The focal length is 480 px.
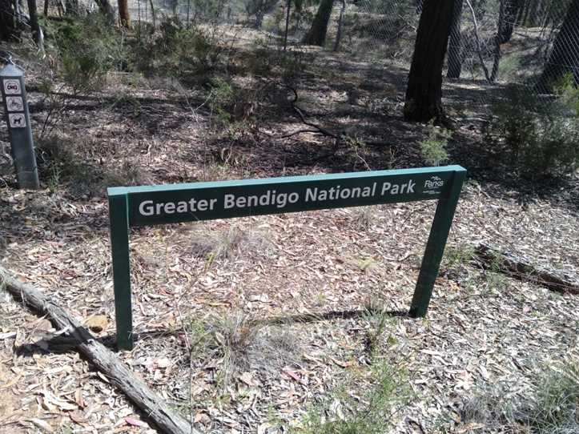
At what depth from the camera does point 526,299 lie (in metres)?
3.90

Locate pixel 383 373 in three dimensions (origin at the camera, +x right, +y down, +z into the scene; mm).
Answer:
(553, 919, 2863)

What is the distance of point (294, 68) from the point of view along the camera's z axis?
10178 millimetres

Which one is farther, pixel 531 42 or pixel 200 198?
pixel 531 42

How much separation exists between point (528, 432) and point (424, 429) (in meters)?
0.54

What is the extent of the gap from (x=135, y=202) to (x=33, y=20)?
8233 millimetres

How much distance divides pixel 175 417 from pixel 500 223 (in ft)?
13.0

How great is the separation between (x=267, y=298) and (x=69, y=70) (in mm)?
3780

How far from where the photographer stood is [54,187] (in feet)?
14.7

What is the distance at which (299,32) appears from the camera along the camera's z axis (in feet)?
63.8

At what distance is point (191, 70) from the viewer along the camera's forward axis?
357 inches

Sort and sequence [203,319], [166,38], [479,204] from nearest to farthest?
[203,319] → [479,204] → [166,38]

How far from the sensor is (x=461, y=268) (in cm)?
422

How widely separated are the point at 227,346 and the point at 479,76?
54.4 feet

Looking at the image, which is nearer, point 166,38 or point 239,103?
point 239,103

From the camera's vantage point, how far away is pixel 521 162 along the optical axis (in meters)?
6.24

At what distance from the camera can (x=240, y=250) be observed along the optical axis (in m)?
4.00

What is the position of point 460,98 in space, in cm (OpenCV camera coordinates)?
(338, -235, 976)

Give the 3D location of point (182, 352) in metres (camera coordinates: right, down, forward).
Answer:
(-0.65, 0.83, 2.92)

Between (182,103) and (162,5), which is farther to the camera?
(162,5)

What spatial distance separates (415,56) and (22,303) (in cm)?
642

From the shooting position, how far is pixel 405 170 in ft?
9.77

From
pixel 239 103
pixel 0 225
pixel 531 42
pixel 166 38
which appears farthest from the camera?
pixel 531 42
